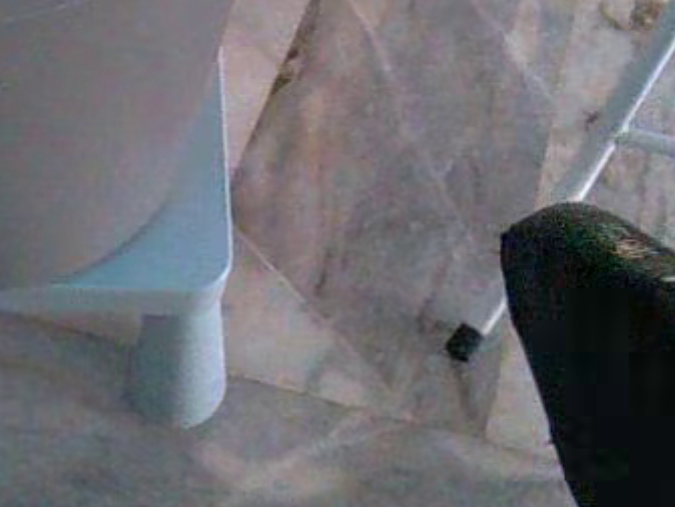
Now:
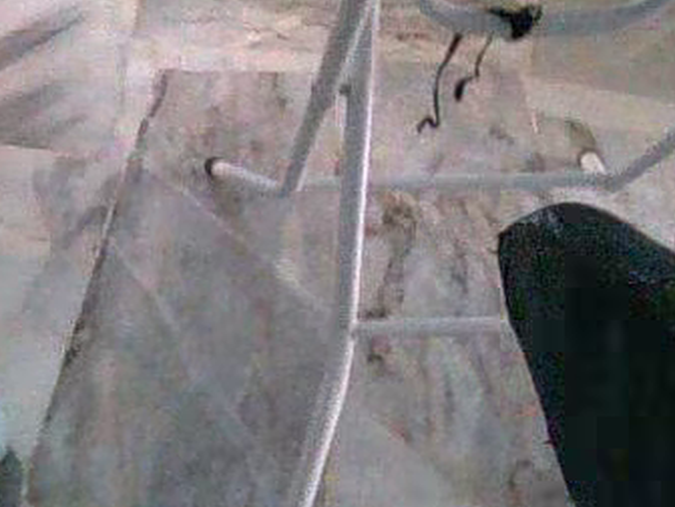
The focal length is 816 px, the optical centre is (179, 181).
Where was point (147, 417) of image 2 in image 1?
[352, 163]
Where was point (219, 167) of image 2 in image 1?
out of view
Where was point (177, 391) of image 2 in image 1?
[386, 145]
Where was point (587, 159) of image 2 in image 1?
out of view
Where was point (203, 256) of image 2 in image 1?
[431, 9]
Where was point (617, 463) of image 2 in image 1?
on the gripper
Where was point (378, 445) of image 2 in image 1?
hidden
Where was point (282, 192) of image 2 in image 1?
out of view
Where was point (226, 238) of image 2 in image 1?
out of view
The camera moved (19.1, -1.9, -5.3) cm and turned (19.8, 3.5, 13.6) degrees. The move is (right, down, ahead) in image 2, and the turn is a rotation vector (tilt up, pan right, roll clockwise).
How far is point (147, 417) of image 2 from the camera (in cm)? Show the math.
Match in image 1: (352, 163)
Lens distortion: small
Without the rotation = (352, 163) rotated by (-19.8, -3.5, -13.6) degrees = (332, 413)
Shift in x = 332 − 147 = 185 px
Pixels from centre = 332 − 179 = 153 px
Depth = (focal length × move right − pixels from centre × move ahead) / shift = (816 × 19.1 − 153 × (-5.3)) / 185 = (15585.6 − (-810.9)) / 185 = 16396.5 / 185 = 88.6 cm
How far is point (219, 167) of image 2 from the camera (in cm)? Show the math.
Match in image 1: out of view, so can't triangulate
Estimated depth ≈ 113.2 cm
